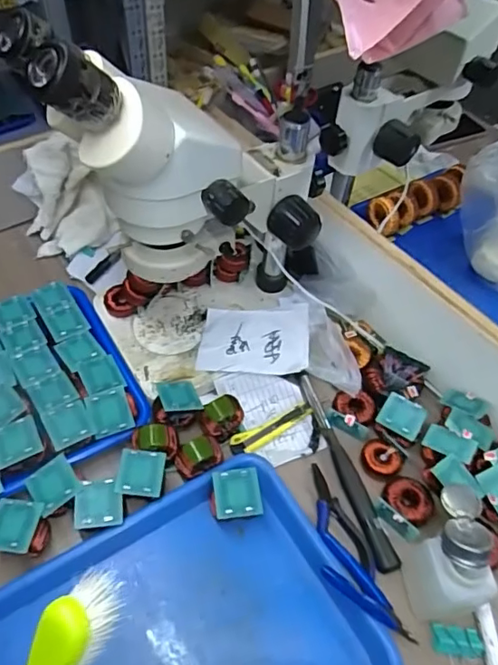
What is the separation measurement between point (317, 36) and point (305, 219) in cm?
52.0

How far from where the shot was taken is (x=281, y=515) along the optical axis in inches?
21.81

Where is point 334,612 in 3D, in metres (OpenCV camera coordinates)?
(0.081, 0.265, 0.511)

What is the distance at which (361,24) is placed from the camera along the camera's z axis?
0.896 ft

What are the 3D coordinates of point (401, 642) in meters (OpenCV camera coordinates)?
(0.140, 0.285, 0.499)

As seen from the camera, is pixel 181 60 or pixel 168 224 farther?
pixel 181 60

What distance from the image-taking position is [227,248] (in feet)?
1.87

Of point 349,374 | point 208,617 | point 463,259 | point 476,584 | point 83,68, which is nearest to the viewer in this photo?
point 83,68

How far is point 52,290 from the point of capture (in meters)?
0.68

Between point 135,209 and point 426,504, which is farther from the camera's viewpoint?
point 426,504

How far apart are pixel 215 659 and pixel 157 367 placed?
0.31 meters

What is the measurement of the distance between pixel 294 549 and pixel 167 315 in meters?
0.32

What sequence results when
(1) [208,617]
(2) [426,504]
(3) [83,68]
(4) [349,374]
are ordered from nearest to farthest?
(3) [83,68] < (1) [208,617] < (2) [426,504] < (4) [349,374]

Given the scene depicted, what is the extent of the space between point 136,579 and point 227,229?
363 millimetres

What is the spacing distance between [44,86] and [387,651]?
52.3 centimetres

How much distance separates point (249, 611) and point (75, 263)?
0.51m

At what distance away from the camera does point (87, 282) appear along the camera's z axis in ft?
2.46

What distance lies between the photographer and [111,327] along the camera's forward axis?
680 mm

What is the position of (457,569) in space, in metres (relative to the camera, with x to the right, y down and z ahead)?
(0.177, 0.201, 0.460)

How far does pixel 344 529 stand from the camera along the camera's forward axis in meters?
0.56

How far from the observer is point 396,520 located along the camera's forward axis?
55.6 cm

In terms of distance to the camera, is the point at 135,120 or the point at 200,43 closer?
the point at 135,120

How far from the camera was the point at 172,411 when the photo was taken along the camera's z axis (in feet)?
1.91
